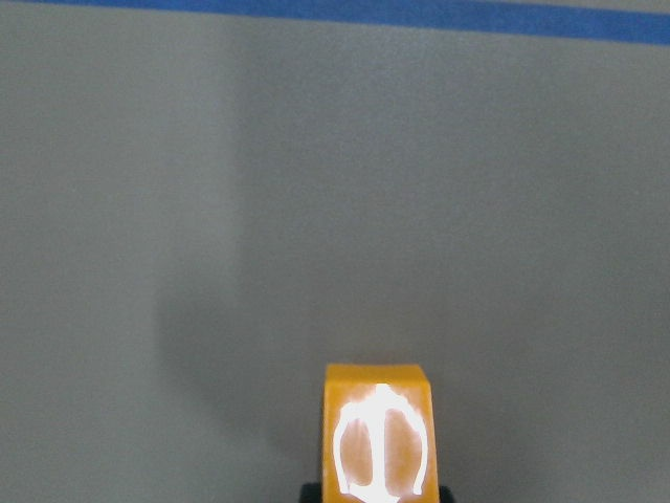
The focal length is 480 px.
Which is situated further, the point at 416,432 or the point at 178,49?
the point at 178,49

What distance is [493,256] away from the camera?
0.532 ft

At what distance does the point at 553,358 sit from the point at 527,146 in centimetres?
7.2

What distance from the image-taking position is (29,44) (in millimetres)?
166

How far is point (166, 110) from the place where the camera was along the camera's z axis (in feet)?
0.54

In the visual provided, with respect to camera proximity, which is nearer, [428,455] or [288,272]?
[428,455]

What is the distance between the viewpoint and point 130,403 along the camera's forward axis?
171 mm

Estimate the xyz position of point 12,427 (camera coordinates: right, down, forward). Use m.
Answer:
(-0.117, 0.064, 0.173)

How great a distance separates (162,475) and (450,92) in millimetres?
165

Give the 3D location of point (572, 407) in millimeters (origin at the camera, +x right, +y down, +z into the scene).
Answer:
(80, 53, 163)

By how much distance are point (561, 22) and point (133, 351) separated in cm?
18.2

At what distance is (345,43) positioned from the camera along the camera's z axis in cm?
16.1

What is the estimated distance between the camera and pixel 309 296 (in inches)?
6.52

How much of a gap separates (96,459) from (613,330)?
18.5cm

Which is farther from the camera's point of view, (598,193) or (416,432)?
(598,193)

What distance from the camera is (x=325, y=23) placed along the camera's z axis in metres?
0.16

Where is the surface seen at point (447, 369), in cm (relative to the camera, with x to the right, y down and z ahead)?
(3.8, 4.1, 16.5)

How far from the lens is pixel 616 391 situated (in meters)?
0.16

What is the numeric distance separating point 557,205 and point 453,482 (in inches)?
3.95

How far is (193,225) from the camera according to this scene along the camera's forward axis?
0.17 m

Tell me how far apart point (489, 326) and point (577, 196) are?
52mm
